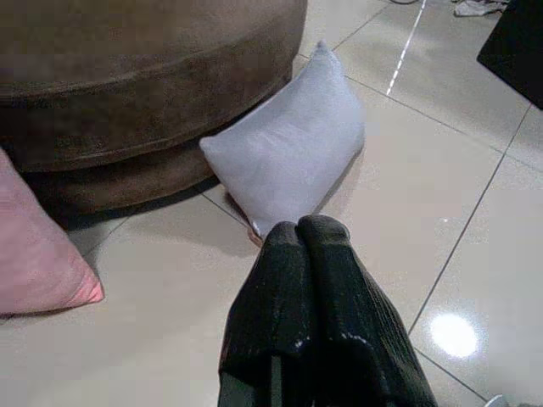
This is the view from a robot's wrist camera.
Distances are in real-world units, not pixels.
Say how far point [29, 275] is from point [104, 275].
Answer:
16.7 centimetres
how much behind point [124, 394] is point [343, 120]
Answer:
16.5 centimetres
Can you tell how far point [91, 141] is from the camera?
Answer:
48.7 centimetres
Please identify which of point [29, 275] and point [104, 275] is nearest the camera.
Answer:
Point [29, 275]
How far from the camera would you say point [313, 183] is?
Answer:
64.5 centimetres
Tell me how far it is between point [91, 141] and point [313, 183].
Answer:
37.1 centimetres
Taking depth into account, what's the distance between point [361, 201] and point [343, 120]?
Answer:
18.3 centimetres
